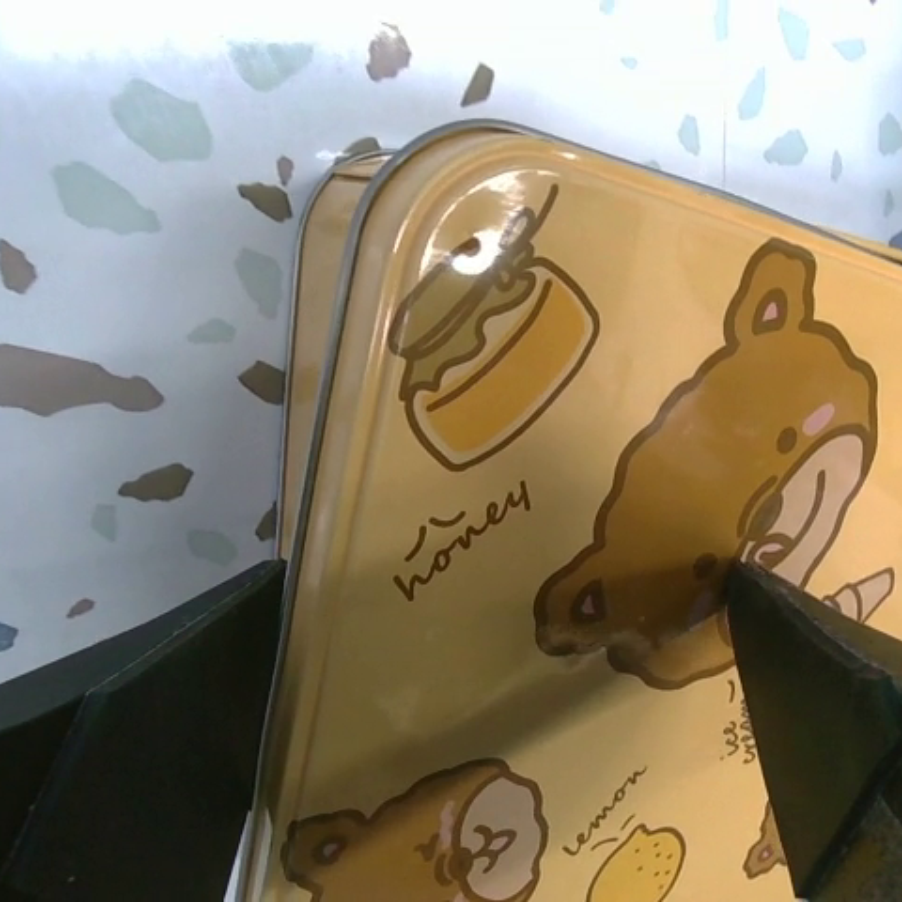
Measured sideways from the fingers, the position of the bear-print lid is 0.7in right.
